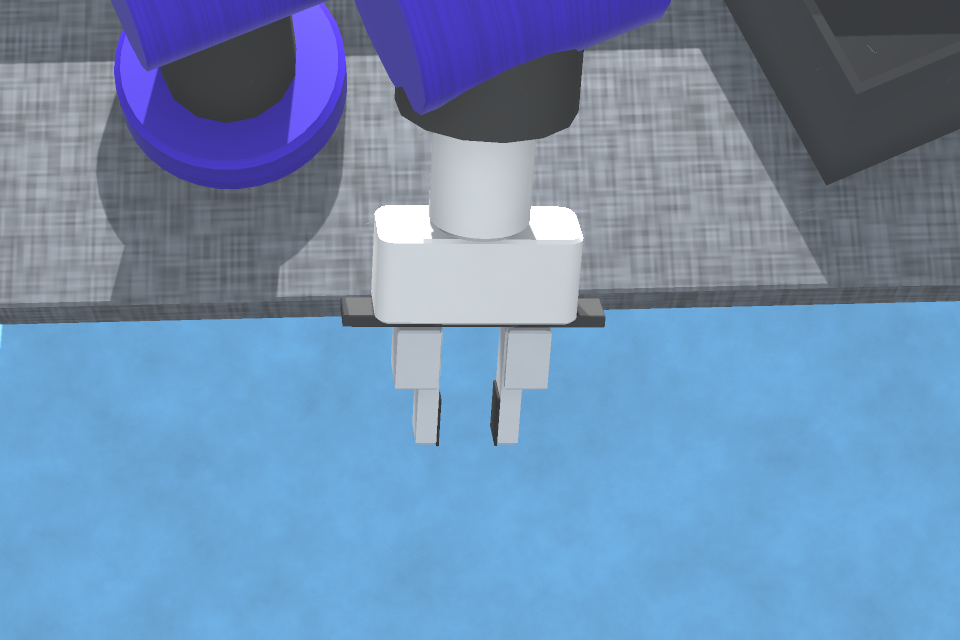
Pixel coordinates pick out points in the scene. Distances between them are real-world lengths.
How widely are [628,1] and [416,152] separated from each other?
0.467 metres

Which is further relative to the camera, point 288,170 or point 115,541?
point 115,541

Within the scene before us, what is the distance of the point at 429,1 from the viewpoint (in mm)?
1001

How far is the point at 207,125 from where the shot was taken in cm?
145.8

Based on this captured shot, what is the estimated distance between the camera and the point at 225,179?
1.465 m

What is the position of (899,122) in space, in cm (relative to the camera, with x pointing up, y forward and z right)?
(11.3, 144.4, 23.9)

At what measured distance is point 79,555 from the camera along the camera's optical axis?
2.090 metres

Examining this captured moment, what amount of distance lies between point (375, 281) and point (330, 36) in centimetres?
39.6

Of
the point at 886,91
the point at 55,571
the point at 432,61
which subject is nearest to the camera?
the point at 432,61

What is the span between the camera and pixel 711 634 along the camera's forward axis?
207.0 centimetres

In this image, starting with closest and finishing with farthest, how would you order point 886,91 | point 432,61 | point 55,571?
point 432,61, point 886,91, point 55,571

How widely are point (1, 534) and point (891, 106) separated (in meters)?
0.971

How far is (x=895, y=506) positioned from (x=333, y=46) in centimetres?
83.0

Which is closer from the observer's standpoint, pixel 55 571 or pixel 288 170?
pixel 288 170

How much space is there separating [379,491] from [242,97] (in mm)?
732

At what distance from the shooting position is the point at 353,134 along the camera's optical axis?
1.495 metres

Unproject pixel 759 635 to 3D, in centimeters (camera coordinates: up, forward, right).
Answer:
(-25.8, 207.1, 22.9)

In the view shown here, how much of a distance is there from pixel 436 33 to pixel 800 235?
514 millimetres

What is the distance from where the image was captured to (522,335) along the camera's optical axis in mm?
1130

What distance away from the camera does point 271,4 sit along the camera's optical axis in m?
1.326

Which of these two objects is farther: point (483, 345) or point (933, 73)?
point (483, 345)

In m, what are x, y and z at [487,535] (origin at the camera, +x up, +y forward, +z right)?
(-0.179, 2.099, 0.006)

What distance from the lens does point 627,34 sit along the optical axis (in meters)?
1.521
